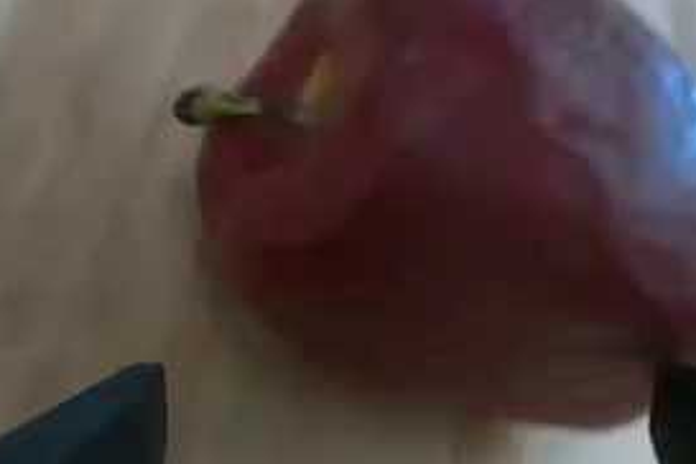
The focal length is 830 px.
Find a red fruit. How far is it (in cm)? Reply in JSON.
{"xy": [478, 195], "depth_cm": 9.4}
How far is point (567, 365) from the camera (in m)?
0.111
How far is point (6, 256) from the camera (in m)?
0.112
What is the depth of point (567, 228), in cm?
9.5
